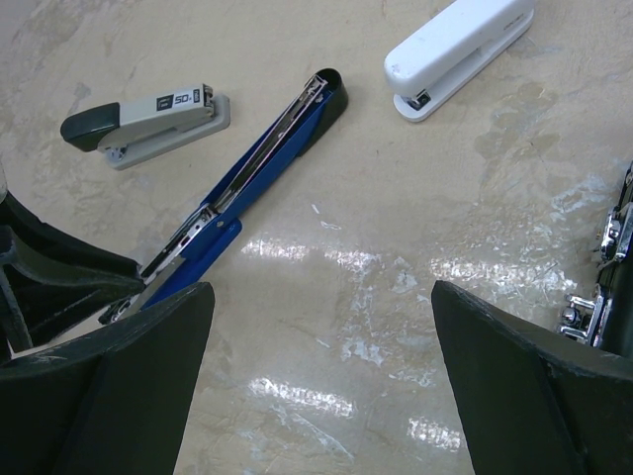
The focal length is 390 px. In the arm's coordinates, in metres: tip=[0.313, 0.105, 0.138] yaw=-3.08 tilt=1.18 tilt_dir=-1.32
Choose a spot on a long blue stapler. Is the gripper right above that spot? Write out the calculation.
Long blue stapler: at (212, 227)
Where the gripper would land: (400, 314)
Offset right in the image ≈ -0.140 m
Offset up in the image ≈ 0.071 m
Image right, in the arm's axes = (cos(yaw), sin(yaw)) = (cos(-3.08), sin(-3.08)) = (-0.998, -0.062)
Image up, in the arm's axes = (-sin(yaw), cos(yaw)) = (0.062, -0.998)
Move = offset right × image right + offset up × image up = -0.140 × (-0.998, -0.062) + 0.071 × (0.062, -0.998) = (0.144, -0.062) m
Goal = tip + move = (0.313, 0.105) + (0.144, -0.062) = (0.457, 0.043) m
Length of the move = √(0.144² + (-0.062)²) = 0.157 m
Lined up (within 0.02 m)? 0.157 ≥ 0.02, so no
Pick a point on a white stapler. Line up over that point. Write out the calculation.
White stapler: at (141, 129)
Where the gripper would land: (400, 314)
Offset right in the image ≈ -0.213 m
Offset up in the image ≈ 0.166 m
Image right, in the arm's axes = (cos(yaw), sin(yaw)) = (cos(-3.08), sin(-3.08)) = (-0.998, -0.062)
Image up, in the arm's axes = (-sin(yaw), cos(yaw)) = (0.062, -0.998)
Move = offset right × image right + offset up × image up = -0.213 × (-0.998, -0.062) + 0.166 × (0.062, -0.998) = (0.223, -0.152) m
Goal = tip + move = (0.313, 0.105) + (0.223, -0.152) = (0.536, -0.047) m
Length of the move = √(0.223² + (-0.152)²) = 0.270 m
Lined up already (within 0.02 m)? 0.270 ≥ 0.02, so no
